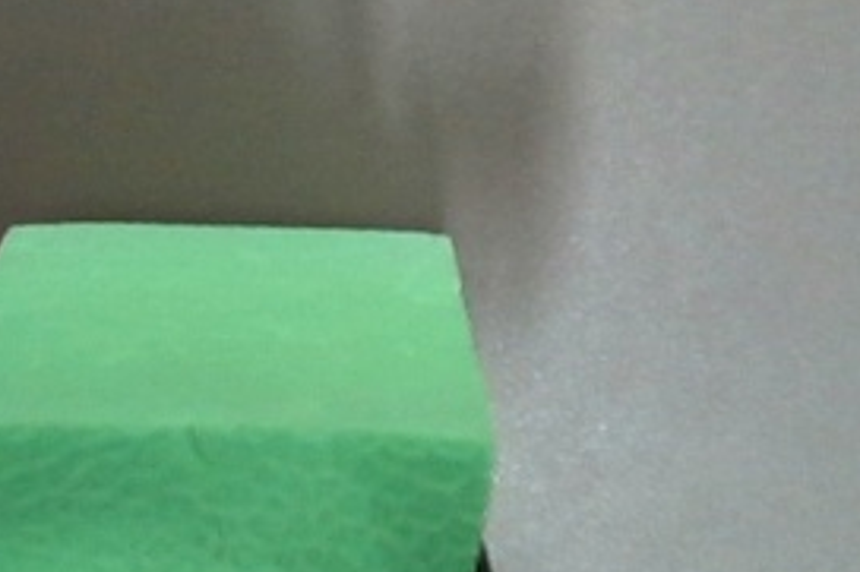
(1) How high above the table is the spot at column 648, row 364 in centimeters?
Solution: 0.0 centimeters
